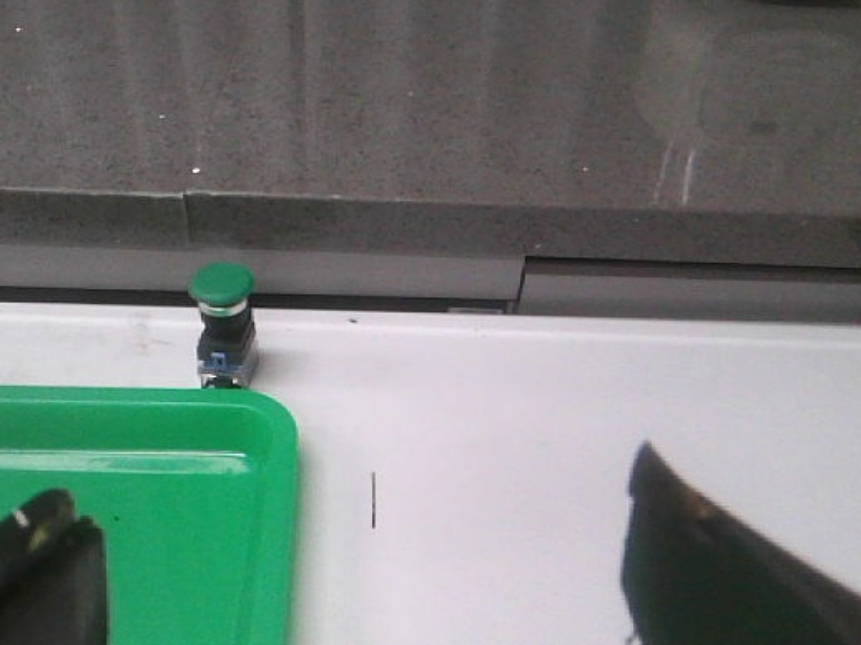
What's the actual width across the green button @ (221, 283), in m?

0.036 meters

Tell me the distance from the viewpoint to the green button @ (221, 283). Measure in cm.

48.1 centimeters

